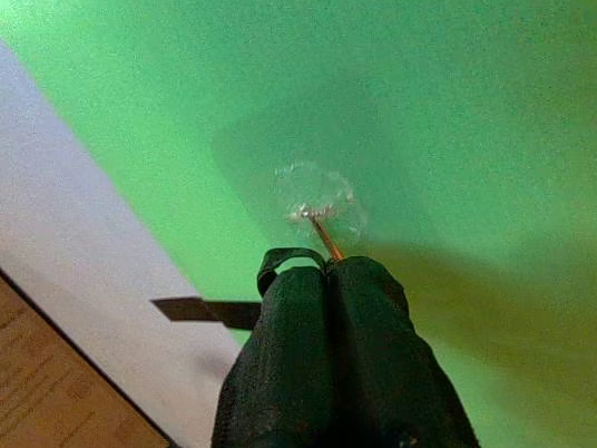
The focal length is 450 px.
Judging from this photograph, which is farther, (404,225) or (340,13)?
(404,225)

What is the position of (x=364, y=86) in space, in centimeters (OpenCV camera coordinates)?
(1.2, -2.4, 8.0)

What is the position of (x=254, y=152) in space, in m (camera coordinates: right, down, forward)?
(-0.011, -0.017, 0.107)

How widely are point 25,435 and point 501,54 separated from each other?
0.592 metres

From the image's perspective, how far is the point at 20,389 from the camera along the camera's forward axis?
1.586 ft

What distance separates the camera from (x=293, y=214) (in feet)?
0.376

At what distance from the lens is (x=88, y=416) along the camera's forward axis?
520 mm

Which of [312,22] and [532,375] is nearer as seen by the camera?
[312,22]

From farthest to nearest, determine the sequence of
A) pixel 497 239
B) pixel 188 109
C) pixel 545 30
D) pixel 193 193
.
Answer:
pixel 193 193
pixel 188 109
pixel 497 239
pixel 545 30

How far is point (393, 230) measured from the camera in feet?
0.325

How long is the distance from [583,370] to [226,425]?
0.253 feet

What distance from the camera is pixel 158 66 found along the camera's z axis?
4.16 inches

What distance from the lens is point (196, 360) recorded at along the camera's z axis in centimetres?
26.8

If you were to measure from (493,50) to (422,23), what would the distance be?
0.011 metres

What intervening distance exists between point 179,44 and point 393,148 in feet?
0.168

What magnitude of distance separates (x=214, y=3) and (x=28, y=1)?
0.069 meters

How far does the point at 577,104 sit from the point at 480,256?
3.6cm

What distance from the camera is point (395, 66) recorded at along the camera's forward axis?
75 mm

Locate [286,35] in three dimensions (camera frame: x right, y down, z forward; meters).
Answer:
(-0.002, -0.034, 0.082)

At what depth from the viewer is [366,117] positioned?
8.4 centimetres

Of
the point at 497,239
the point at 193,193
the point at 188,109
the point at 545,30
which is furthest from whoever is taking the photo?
the point at 193,193

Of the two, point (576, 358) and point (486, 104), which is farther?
point (576, 358)

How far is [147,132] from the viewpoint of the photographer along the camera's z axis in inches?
5.05
